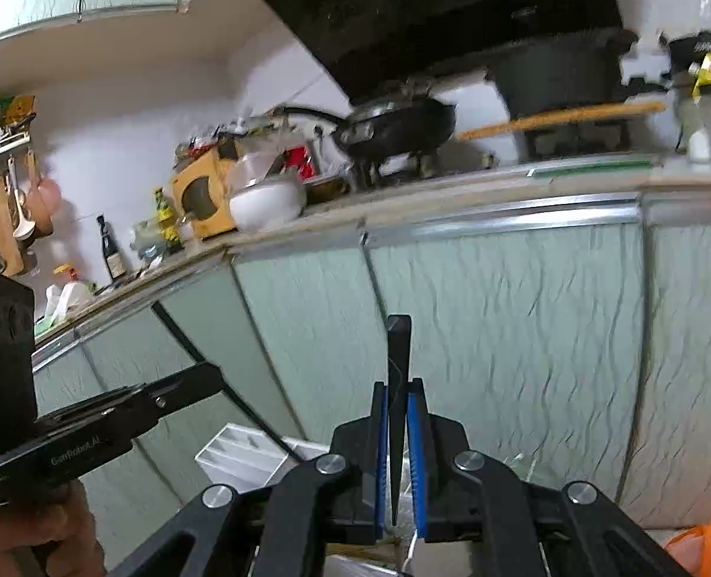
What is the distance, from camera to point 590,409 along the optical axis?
47.3cm

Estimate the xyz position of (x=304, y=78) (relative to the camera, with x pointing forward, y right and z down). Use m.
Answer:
(1.253, -0.219, -0.823)

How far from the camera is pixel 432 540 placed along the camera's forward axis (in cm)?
6.3

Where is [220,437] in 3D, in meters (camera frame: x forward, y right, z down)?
(0.334, -0.143, 0.150)

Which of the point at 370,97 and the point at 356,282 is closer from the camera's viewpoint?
the point at 356,282

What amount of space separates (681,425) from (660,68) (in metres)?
0.855

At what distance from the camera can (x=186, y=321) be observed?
2.711ft

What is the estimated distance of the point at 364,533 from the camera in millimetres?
63

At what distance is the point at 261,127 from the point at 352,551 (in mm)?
1206

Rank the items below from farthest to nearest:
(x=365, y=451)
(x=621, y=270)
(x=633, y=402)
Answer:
(x=633, y=402), (x=621, y=270), (x=365, y=451)

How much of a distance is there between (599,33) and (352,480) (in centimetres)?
73.4

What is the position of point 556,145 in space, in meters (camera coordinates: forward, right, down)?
(0.640, 0.414, -0.309)

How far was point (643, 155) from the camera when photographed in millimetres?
425

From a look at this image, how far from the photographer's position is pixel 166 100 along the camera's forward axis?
125.5 cm

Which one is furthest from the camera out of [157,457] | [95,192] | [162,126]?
[162,126]

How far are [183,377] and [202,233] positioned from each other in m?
1.167

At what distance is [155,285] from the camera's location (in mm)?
764

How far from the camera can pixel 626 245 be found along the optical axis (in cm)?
36.3

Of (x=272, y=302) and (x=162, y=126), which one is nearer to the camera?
(x=272, y=302)

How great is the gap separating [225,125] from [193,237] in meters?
0.418

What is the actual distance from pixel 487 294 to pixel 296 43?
1.289 meters

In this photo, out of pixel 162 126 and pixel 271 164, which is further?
pixel 162 126

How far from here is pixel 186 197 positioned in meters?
1.250
